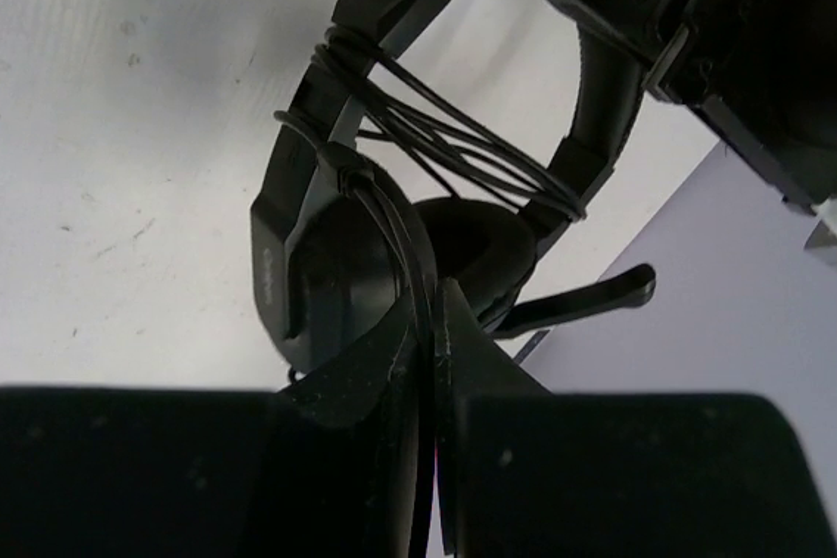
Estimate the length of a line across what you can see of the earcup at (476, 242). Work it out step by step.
Real span ≈ 5.2 cm
Endpoints: (436, 198), (519, 290)
Span in the image = √((519 − 436)² + (290 − 198)²) = 124 px
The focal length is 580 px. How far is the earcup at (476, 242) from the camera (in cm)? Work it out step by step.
Depth = focal length × real span ÷ span in the image = 580 × 5.2 ÷ 124 = 24.3 cm
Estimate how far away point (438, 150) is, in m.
0.191
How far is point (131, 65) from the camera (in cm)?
25.8
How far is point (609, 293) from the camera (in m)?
0.250
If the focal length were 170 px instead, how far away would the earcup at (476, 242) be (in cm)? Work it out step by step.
Depth = focal length × real span ÷ span in the image = 170 × 5.2 ÷ 124 = 7.1 cm
